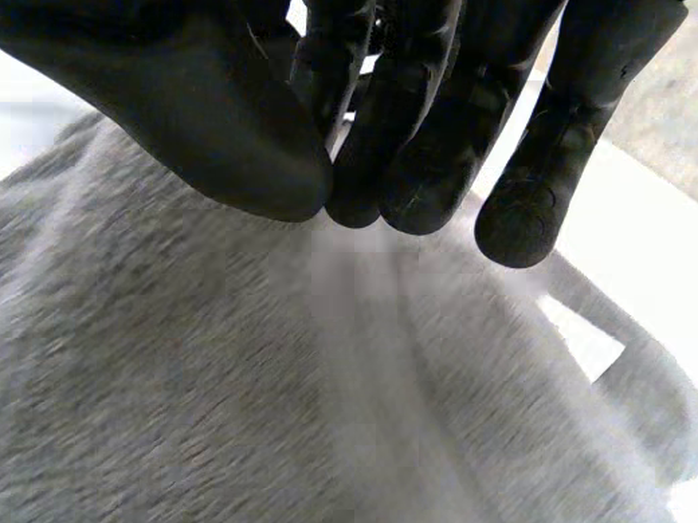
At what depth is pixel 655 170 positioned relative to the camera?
0.681 meters

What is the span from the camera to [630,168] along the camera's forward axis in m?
0.660

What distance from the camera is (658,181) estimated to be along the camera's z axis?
65.7 cm

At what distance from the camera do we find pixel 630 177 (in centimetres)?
62.7

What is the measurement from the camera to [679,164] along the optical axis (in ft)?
2.160

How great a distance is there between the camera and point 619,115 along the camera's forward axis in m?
0.718

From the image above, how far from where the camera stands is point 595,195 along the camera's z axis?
0.539 meters
